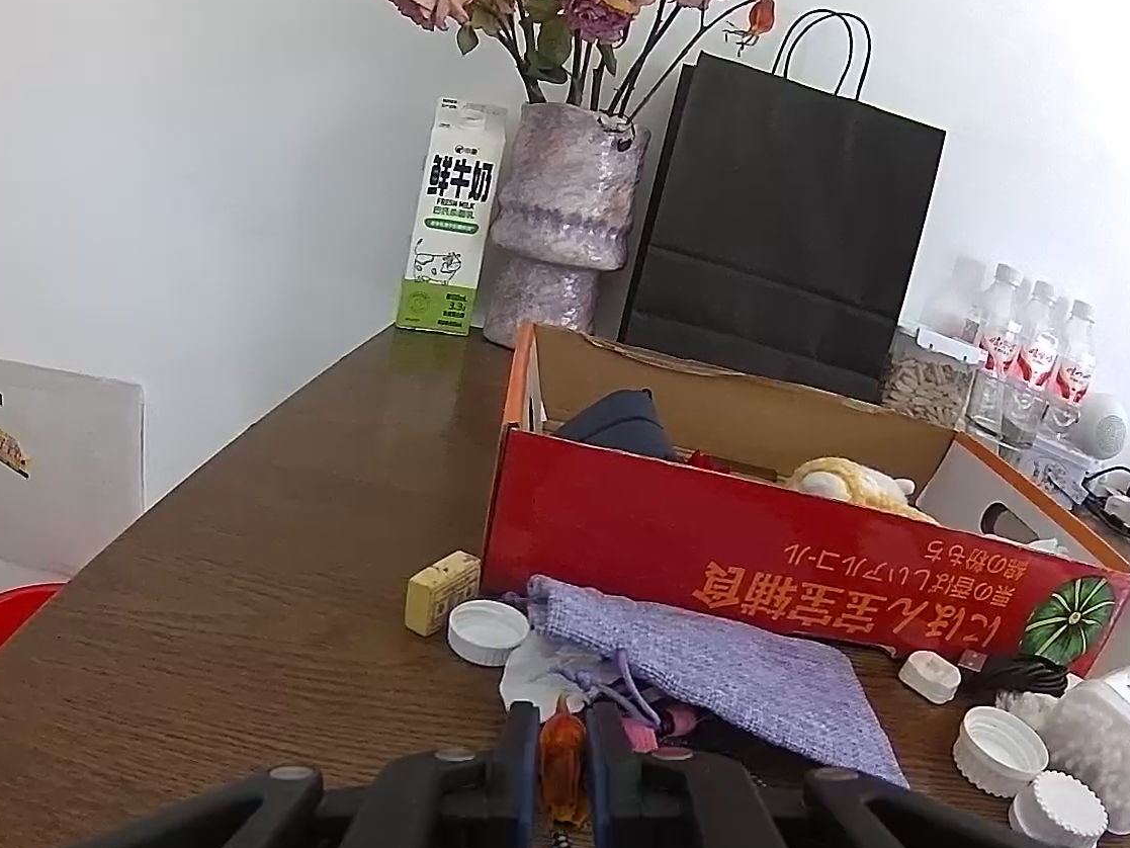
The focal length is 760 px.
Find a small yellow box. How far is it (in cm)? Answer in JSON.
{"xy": [442, 592], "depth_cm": 26.8}
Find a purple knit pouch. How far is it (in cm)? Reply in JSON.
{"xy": [723, 678], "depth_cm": 23.1}
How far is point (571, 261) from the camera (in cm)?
66.0
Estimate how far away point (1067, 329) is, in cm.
72.8
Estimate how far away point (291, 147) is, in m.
0.722
